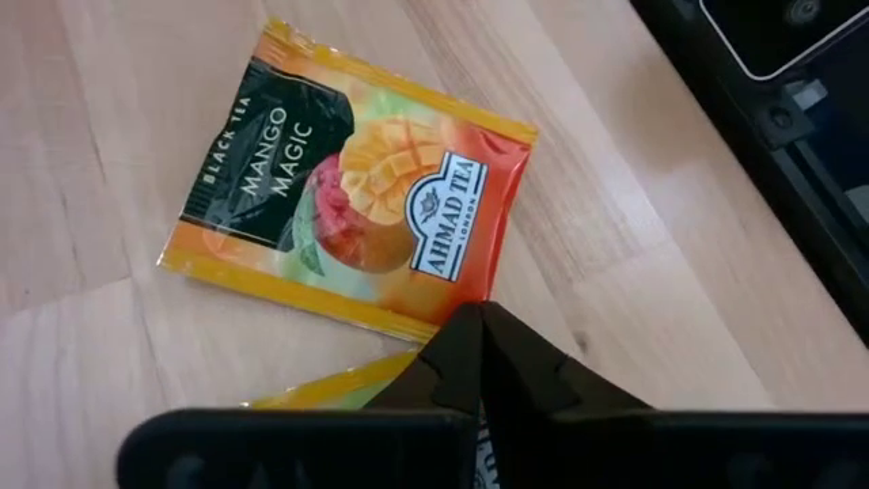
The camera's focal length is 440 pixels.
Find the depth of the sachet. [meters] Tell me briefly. It's roughly 0.110 meters from the lens.
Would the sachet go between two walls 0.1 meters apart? yes
